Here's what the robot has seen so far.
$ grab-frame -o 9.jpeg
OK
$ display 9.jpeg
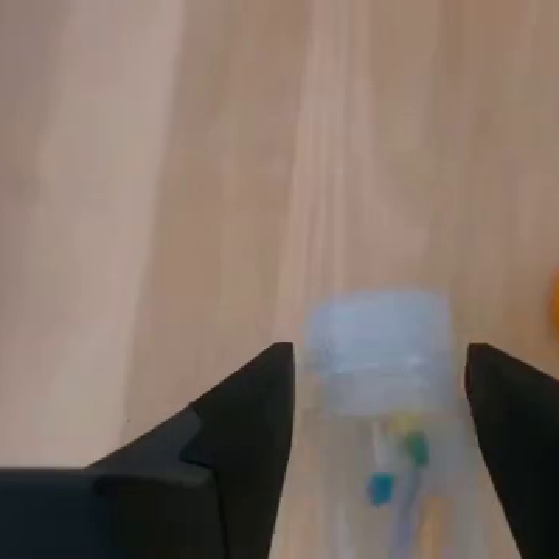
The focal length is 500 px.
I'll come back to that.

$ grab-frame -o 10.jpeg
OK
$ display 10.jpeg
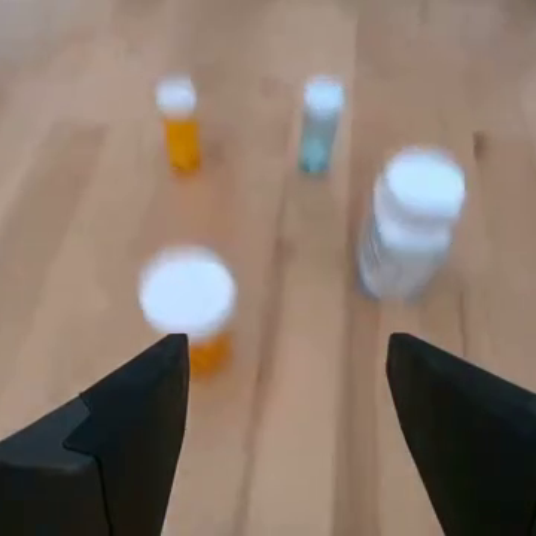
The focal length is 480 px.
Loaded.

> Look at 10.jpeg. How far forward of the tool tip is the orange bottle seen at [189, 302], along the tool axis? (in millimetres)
~108mm
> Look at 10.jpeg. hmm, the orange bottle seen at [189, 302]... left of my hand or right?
left
